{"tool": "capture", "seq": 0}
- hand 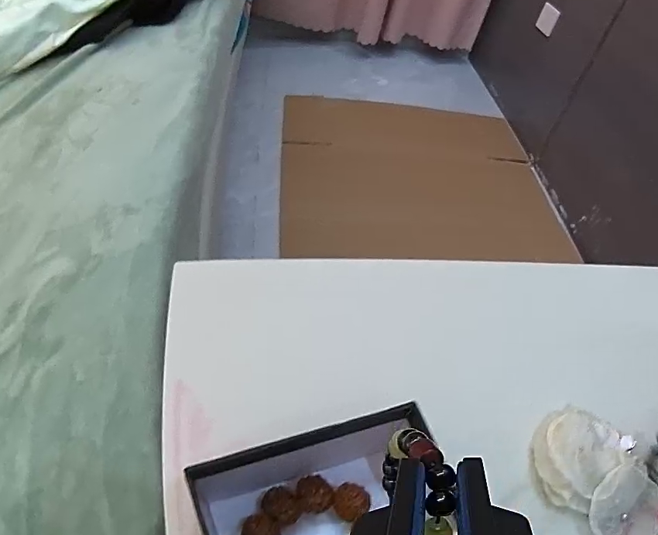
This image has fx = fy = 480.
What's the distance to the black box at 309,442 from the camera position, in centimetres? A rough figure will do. 19
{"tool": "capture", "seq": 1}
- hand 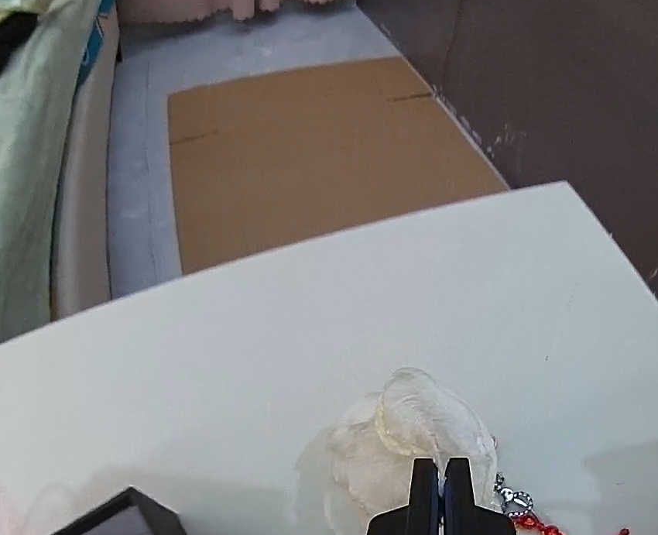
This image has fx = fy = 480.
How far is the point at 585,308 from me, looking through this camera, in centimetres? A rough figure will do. 26
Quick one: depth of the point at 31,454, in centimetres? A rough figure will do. 21
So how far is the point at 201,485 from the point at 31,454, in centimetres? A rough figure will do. 11
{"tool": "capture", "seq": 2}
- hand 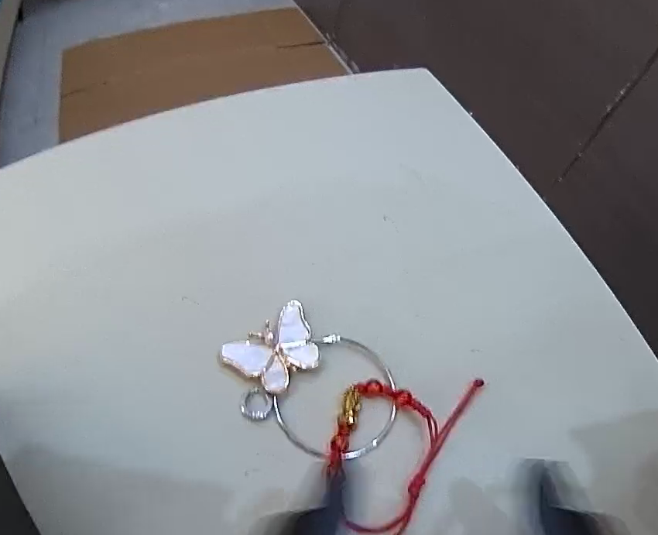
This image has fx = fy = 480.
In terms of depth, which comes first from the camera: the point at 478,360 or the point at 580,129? point at 478,360
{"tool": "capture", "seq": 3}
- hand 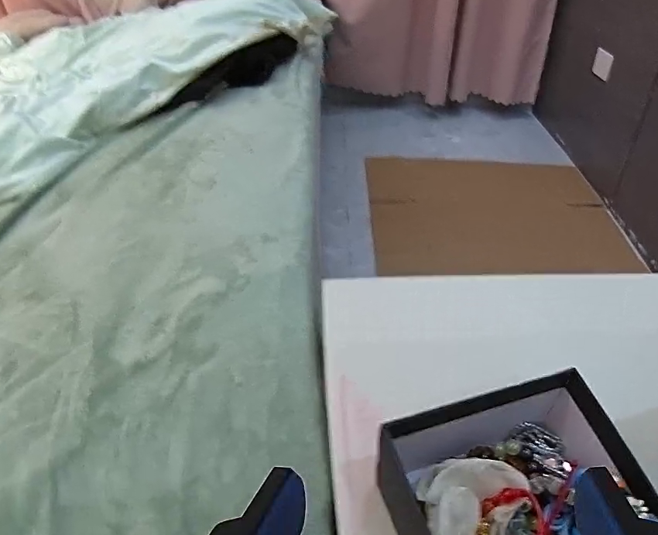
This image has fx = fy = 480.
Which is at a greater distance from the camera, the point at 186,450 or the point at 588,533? point at 186,450
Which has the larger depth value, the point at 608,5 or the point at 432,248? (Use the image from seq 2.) point at 608,5
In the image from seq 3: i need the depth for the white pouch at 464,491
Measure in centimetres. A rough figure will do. 18
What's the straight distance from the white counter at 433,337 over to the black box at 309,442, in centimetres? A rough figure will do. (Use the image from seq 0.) 13
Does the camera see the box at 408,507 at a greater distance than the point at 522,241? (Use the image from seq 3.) nope
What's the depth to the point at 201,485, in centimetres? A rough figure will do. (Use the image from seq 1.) 21
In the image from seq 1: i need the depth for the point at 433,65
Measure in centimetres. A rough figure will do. 117
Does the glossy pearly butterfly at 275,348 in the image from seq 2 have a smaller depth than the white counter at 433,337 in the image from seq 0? yep
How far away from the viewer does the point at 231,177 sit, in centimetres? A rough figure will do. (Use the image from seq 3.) 48
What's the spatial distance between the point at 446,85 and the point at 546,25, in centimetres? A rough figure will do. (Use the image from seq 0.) 42
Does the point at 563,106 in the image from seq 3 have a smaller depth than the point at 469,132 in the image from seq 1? nope
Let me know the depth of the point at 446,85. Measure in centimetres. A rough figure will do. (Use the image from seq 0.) 150
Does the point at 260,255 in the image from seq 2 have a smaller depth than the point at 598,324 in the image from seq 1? yep
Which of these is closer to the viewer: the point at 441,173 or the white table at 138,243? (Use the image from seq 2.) white table at 138,243
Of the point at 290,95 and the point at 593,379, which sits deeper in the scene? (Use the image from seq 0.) point at 290,95
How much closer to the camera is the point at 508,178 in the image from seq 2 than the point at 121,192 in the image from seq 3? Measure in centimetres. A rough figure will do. 19
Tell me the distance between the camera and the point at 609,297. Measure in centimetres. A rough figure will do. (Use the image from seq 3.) 32
